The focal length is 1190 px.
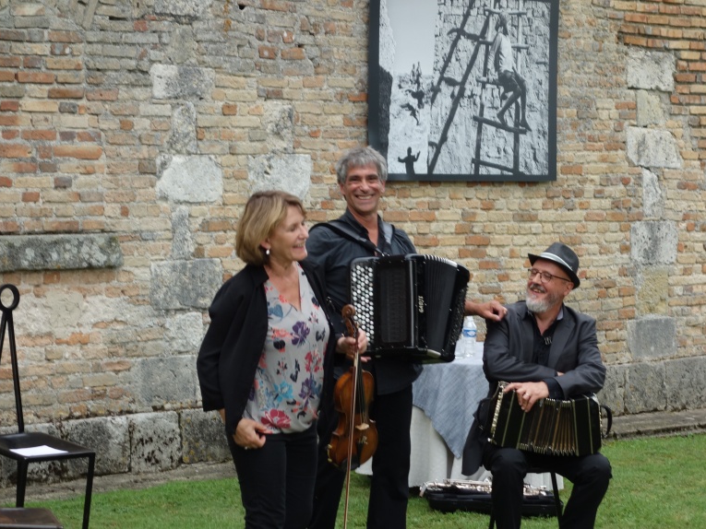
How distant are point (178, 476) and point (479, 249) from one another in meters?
2.81

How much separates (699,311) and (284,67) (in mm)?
4242

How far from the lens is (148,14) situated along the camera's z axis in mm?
7303

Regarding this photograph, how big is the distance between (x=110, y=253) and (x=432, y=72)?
269 cm

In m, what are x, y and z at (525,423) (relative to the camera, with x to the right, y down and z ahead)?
(0.76, 0.70, 5.19)

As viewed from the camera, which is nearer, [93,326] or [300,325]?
[300,325]

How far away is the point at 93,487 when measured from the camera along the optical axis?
6.95m

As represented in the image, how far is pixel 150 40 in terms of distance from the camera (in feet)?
24.0

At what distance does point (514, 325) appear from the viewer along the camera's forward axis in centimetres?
545

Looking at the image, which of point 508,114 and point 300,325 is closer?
point 300,325

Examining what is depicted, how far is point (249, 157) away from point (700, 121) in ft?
13.5

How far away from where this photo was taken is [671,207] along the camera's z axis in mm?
9589

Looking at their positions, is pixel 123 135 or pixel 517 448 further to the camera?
pixel 123 135

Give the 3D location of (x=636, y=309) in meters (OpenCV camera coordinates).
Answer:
(2.26, 0.36, 9.47)

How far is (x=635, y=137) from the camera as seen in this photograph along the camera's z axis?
9386 mm

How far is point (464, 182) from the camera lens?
8.62 meters

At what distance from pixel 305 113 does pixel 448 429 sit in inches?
95.9

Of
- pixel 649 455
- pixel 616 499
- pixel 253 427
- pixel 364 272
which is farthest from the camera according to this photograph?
pixel 649 455

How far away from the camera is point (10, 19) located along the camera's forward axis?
692 cm

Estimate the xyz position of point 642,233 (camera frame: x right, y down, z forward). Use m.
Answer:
(2.31, -0.25, 9.43)

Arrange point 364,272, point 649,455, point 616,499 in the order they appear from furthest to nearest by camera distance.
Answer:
1. point 649,455
2. point 616,499
3. point 364,272

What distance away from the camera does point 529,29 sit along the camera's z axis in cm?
876

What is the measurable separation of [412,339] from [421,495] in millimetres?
2055
